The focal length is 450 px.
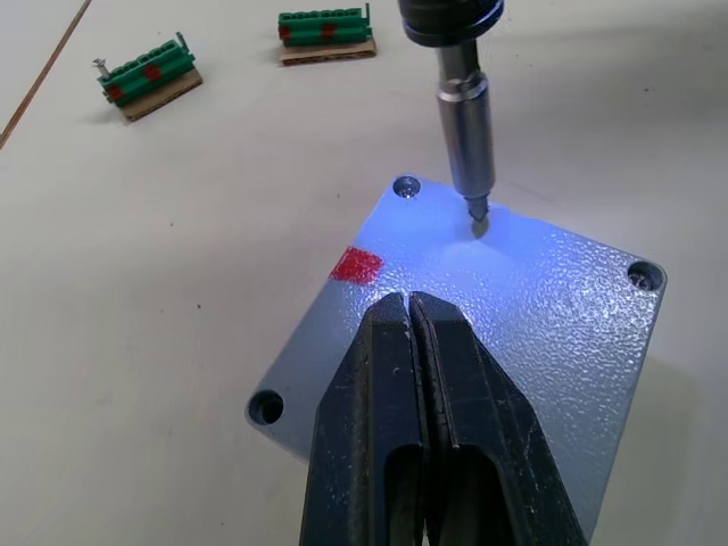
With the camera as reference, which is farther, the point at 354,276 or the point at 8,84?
the point at 8,84

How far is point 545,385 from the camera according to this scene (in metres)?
0.10

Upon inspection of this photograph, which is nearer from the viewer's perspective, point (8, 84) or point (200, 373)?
point (200, 373)

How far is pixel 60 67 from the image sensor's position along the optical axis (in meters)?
0.24

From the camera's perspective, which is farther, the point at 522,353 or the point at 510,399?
the point at 522,353

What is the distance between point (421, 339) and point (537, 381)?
0.03 meters

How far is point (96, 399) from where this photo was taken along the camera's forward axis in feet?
0.48

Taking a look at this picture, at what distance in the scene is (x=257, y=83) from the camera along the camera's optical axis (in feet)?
0.72

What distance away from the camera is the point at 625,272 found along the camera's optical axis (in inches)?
4.14

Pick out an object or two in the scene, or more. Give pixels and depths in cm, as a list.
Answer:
- flat square grey plastic lid [501, 331]: 10.3 cm

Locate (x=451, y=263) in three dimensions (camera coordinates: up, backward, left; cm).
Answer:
(0.3, -11.4, -2.2)

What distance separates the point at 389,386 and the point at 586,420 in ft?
0.16

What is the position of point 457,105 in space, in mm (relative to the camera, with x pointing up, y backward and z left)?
(36, -93, -20)

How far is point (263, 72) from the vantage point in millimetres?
223

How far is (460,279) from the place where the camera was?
111mm

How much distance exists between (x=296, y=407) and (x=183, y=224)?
0.359 ft

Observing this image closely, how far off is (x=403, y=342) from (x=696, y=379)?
100 millimetres

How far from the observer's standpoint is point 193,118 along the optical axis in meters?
0.21
